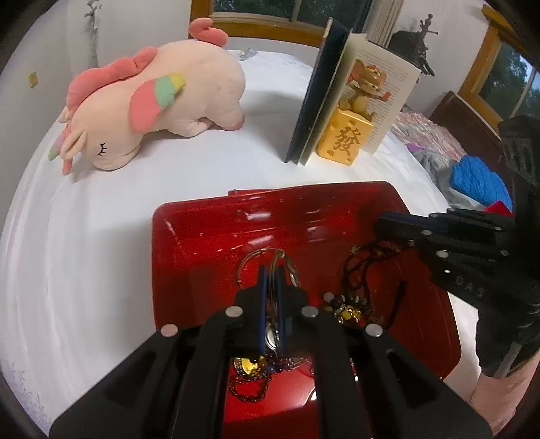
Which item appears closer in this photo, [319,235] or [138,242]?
[138,242]

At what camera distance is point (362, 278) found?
0.701 feet

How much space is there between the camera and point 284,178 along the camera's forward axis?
281mm

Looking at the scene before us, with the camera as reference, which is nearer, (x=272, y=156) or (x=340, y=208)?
(x=340, y=208)

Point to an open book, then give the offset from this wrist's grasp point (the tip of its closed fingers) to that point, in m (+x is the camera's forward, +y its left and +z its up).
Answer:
(324, 95), offset (0.071, -0.062, 0.182)

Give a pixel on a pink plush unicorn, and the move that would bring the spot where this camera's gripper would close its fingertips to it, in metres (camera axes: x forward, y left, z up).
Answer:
(162, 101), offset (0.053, 0.123, 0.172)

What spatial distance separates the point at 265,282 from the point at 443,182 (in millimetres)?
807

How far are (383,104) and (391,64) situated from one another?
7.8cm

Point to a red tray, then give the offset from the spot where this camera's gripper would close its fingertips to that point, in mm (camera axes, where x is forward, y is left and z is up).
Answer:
(169,270), offset (28, 87, -6)

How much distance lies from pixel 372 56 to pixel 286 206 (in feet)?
0.938

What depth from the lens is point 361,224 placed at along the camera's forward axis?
0.830ft

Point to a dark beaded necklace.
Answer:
(358,267)

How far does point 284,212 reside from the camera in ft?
0.691

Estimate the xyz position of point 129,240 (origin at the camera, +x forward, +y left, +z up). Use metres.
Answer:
(0.193, 0.159, -0.020)

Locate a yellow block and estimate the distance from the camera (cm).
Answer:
[344,138], 29.2 cm

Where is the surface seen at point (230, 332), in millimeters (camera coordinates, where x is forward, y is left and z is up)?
(72, 16, -43)

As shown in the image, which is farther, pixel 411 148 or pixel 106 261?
pixel 411 148

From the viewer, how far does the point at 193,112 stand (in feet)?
0.816

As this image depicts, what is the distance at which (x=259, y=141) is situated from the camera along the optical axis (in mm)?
317

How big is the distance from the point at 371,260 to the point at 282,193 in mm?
139

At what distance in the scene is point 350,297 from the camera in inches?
7.65

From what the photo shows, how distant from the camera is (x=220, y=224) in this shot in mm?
195
